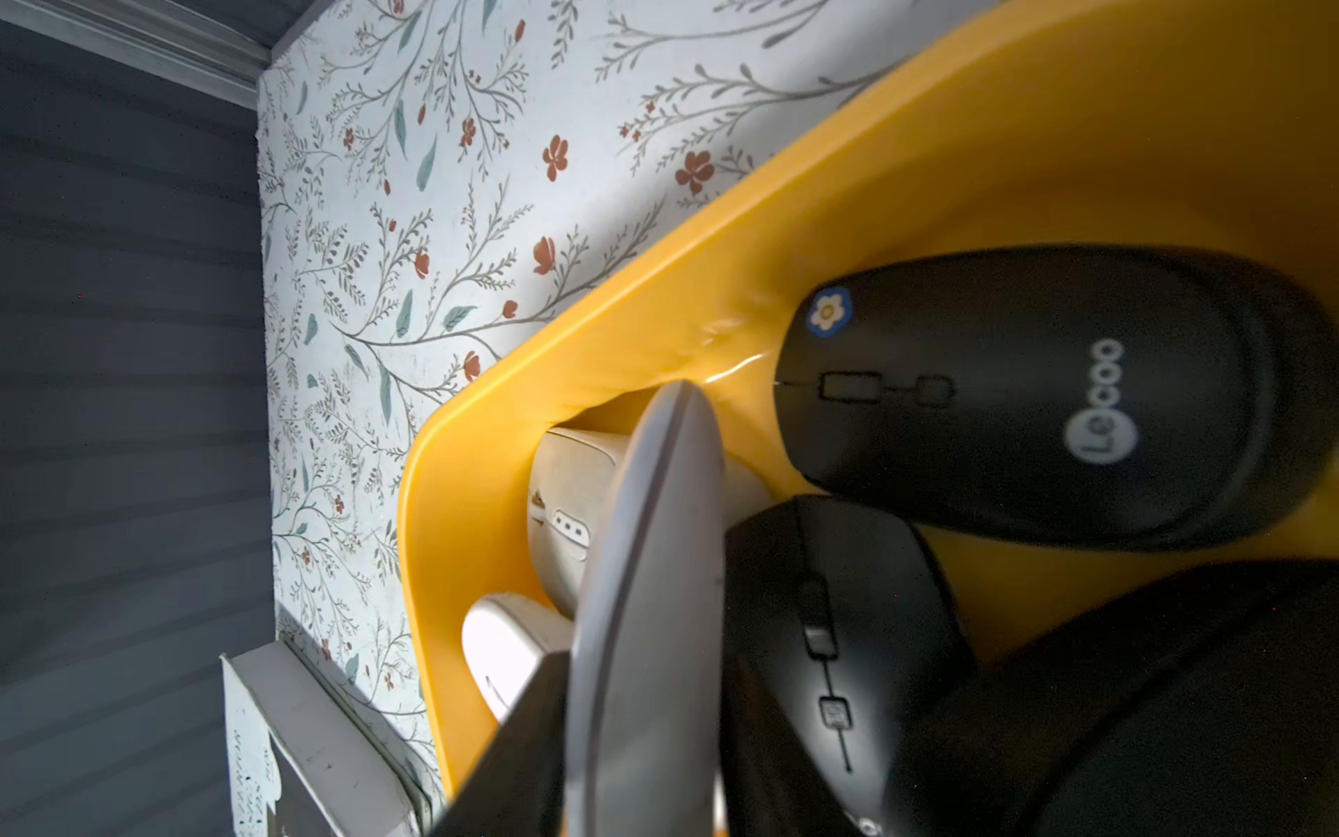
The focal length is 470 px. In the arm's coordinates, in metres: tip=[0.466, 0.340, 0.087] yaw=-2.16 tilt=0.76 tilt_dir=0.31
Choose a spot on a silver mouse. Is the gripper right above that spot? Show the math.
Silver mouse: at (645, 616)
Where the gripper would land: (725, 620)
Gap right in the image ≈ 0.012 m (as if seen from straight overhead; perspective puts the point's pixel left of the landing spot)
Gap up in the image ≈ 0.021 m
Image right, in the arm's axes = (cos(yaw), sin(yaw)) = (cos(-2.16), sin(-2.16)) = (-0.556, -0.831)
Image up, in the arm's axes = (-sin(yaw), cos(yaw)) = (0.831, -0.556)
Move = gap right × image right + gap up × image up = 0.012 × (-0.556, -0.831) + 0.021 × (0.831, -0.556) = (0.011, -0.022) m
New position = tip + move = (0.466, 0.340) + (0.011, -0.022) = (0.477, 0.318) m
Distance to move = √(0.011² + (-0.022)²) = 0.025 m
Lined up (within 0.02 m)? 0.025 ≥ 0.02, so no
